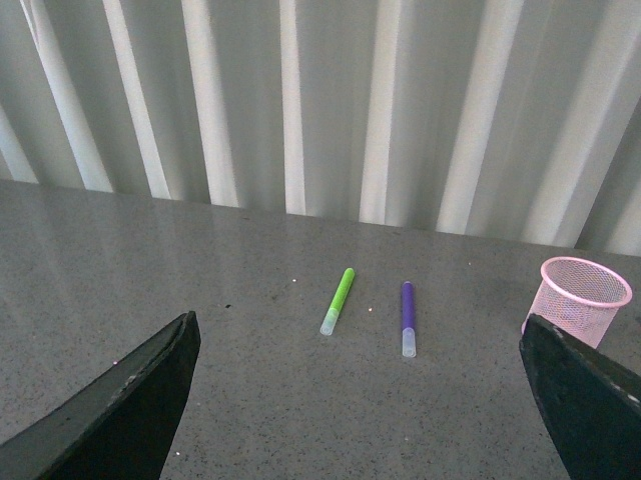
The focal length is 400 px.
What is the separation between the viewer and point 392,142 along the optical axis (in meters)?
0.640

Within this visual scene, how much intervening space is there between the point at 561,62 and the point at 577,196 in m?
0.207

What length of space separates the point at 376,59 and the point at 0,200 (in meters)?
0.772

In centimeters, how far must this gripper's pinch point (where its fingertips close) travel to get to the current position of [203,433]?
33.8

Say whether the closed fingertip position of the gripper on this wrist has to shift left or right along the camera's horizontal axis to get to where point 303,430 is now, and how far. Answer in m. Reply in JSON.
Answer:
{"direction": "left", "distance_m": 0.025}

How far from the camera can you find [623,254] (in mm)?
688

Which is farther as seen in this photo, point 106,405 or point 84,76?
point 84,76

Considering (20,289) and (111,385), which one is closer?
(111,385)

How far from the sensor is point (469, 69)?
58.7 cm

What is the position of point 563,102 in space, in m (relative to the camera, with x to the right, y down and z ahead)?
(0.367, -0.217, 0.598)

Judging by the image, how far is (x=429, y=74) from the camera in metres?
0.603

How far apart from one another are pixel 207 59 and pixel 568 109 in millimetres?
561

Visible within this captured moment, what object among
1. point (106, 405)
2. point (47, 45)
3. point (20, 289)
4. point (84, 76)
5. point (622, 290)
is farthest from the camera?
point (84, 76)

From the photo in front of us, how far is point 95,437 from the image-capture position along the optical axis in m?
0.062

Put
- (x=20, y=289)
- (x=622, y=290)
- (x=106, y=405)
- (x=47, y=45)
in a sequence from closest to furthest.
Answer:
(x=106, y=405)
(x=622, y=290)
(x=20, y=289)
(x=47, y=45)

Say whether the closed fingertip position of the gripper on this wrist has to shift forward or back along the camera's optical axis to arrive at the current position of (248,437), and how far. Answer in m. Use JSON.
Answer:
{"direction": "forward", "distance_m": 0.272}

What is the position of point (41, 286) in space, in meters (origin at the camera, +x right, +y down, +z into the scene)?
(-0.395, 0.058, 0.561)

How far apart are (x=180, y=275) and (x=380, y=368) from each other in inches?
12.71

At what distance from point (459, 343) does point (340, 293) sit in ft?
0.536

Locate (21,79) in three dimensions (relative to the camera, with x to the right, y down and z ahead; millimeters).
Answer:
(-569, -317, 754)

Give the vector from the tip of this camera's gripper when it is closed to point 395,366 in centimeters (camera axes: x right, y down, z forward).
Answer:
(7.6, 11.5, 35.0)

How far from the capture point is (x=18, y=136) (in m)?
0.819

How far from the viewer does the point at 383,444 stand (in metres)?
0.371

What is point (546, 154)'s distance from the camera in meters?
0.648

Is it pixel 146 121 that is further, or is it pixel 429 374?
pixel 146 121

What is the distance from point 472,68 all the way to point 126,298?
1.936ft

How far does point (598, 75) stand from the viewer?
0.546 meters
